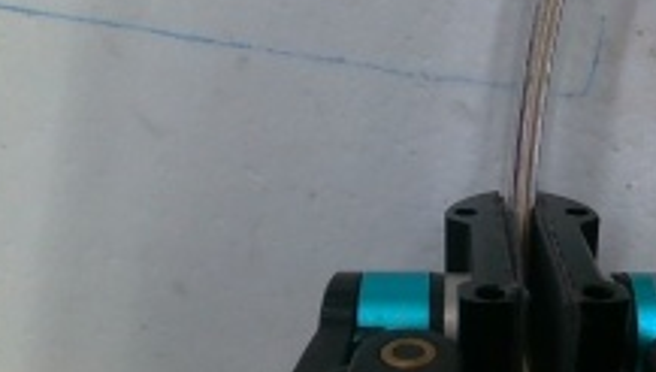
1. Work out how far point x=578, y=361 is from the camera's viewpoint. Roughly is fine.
7 cm.
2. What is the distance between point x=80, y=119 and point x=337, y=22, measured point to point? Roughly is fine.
5 cm.
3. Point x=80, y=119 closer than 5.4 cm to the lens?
No.
